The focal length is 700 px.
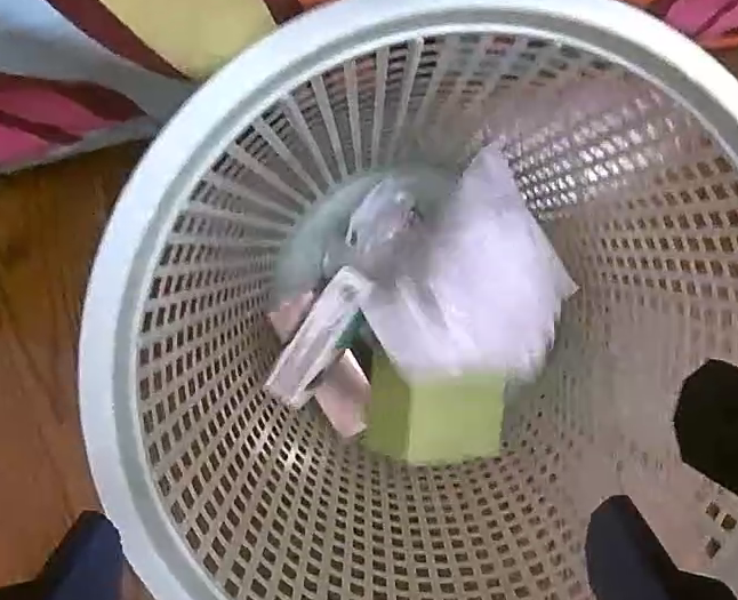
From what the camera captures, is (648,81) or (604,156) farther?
(604,156)

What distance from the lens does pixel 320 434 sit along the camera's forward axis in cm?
38.0

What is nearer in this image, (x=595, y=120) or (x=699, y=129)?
(x=699, y=129)

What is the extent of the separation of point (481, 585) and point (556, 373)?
15.1 cm

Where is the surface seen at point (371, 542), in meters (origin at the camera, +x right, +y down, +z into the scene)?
(0.002, 0.109, 0.303)

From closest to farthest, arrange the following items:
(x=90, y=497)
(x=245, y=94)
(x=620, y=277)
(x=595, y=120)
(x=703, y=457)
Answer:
(x=703, y=457) → (x=245, y=94) → (x=595, y=120) → (x=620, y=277) → (x=90, y=497)

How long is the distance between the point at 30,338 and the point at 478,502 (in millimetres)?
293

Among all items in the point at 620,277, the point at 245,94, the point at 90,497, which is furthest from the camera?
the point at 90,497

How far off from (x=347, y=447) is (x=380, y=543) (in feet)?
0.27

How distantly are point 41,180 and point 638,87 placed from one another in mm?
345

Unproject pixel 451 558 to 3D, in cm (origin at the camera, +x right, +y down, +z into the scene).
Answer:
(3.8, 11.6, 30.1)

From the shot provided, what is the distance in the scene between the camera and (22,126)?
0.21 metres

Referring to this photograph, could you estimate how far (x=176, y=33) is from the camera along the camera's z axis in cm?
15.8

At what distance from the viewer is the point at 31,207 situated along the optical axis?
0.40 m

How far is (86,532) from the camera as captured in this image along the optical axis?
9.8cm

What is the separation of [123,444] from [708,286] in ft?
0.73

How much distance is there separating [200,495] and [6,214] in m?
0.27

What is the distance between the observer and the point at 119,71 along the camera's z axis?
0.17 meters

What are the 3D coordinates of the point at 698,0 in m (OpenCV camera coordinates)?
(0.114, -0.105, 0.210)

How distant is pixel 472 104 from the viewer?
277 millimetres

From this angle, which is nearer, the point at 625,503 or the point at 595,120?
the point at 625,503

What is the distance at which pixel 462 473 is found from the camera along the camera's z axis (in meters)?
0.37

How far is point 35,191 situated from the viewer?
39.9 cm
